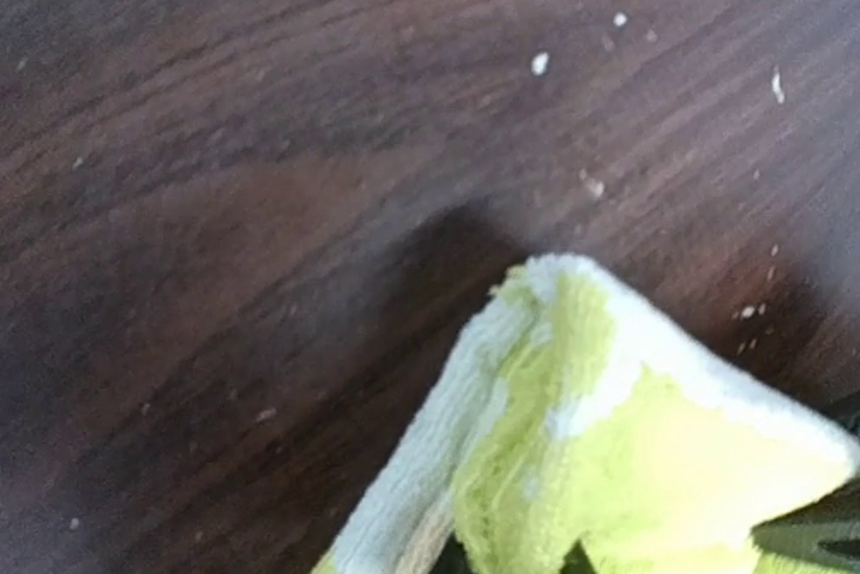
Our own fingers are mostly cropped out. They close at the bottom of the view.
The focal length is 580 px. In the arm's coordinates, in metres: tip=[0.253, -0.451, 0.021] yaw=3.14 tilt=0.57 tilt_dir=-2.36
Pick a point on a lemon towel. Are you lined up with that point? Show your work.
Lemon towel: at (576, 420)
Going straight down, the gripper lands at: (484, 526)
Offset right in the picture ~ -0.002 m
Offset up in the picture ~ 0.033 m
Picture right, in the arm's axes = (cos(yaw), sin(yaw)) = (cos(3.14), sin(3.14)) = (-1.000, 0.002)
Picture up, in the arm's axes = (-sin(yaw), cos(yaw)) = (-0.002, -1.000)
Move = offset right * picture right + offset up * picture up = -0.002 * (-1.000, 0.002) + 0.033 * (-0.002, -1.000) = (0.002, -0.033) m
Goal = tip + move = (0.253, -0.451) + (0.002, -0.033) = (0.255, -0.484) m
Distance to move = sqrt(0.002**2 + (-0.033)**2) = 0.033 m
Lined up (within 0.02 m)? 0.033 >= 0.02, so no
